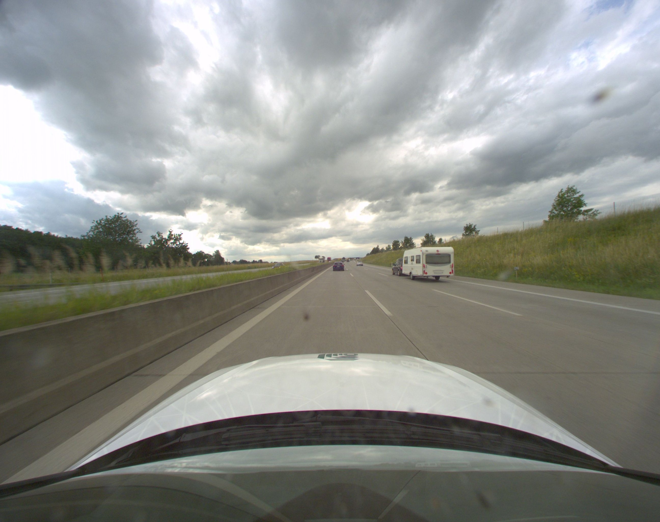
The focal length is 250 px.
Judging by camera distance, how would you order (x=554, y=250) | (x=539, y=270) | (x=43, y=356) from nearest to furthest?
(x=43, y=356) → (x=539, y=270) → (x=554, y=250)

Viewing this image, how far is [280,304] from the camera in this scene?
8.95 m

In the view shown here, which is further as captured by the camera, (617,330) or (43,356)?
(617,330)

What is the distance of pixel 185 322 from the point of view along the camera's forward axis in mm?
4898

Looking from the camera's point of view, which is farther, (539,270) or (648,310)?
(539,270)

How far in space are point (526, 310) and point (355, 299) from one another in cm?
542

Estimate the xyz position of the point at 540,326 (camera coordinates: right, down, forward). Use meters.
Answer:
(4.59, 1.48, 5.50)

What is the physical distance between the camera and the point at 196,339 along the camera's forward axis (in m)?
5.03

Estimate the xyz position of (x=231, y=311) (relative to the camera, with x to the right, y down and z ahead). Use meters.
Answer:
(-2.85, 1.42, 6.81)

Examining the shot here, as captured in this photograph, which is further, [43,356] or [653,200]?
[653,200]

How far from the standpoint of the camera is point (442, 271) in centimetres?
1609

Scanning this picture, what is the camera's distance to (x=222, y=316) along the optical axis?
6272mm

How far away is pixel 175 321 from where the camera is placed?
4.53 metres

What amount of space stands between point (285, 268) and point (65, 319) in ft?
43.8

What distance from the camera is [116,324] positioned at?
3.43 m

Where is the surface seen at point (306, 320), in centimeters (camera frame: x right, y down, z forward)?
(-75, 158, 653)

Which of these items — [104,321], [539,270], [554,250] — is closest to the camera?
[104,321]

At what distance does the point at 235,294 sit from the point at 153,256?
4870 centimetres

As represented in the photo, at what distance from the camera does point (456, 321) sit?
614cm

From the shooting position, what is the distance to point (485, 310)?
7288mm

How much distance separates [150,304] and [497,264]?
95.6 ft

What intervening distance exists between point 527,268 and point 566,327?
18.7 meters

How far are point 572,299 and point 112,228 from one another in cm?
5080
